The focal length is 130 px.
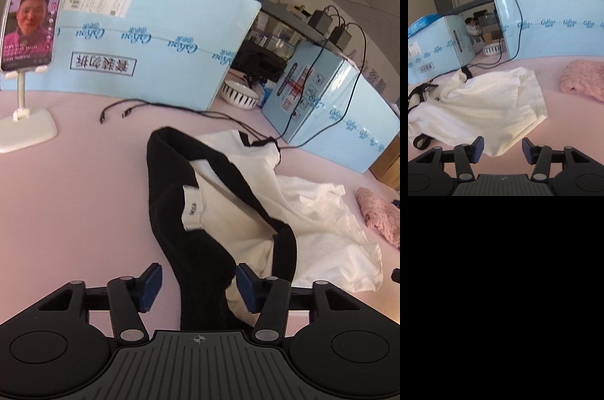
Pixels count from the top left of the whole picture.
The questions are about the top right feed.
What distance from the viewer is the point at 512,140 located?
19.3 cm

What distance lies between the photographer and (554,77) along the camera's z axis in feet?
1.096

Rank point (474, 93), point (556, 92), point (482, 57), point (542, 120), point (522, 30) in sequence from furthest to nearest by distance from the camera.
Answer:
point (482, 57)
point (522, 30)
point (474, 93)
point (556, 92)
point (542, 120)

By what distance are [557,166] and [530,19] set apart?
17.88 inches

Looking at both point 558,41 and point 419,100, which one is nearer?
point 419,100

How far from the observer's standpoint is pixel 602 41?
381 mm

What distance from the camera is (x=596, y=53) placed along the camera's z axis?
421 mm

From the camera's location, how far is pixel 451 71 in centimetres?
59.2

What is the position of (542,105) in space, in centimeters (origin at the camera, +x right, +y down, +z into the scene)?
(7.4, 1.5, 25.1)

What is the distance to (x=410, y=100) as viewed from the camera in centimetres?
34.4

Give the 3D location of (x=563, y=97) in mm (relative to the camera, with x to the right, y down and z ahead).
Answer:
(126, -3, 258)

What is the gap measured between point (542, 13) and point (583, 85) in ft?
1.031

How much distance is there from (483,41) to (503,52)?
18.95 inches

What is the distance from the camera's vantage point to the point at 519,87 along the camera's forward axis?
32.3cm

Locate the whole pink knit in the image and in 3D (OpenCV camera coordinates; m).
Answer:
[602, 84], at (0.212, -0.036, 0.217)

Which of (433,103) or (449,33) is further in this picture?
(449,33)

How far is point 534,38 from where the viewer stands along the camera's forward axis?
0.435 metres

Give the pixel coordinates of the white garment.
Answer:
(486,104)

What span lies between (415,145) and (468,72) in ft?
0.976
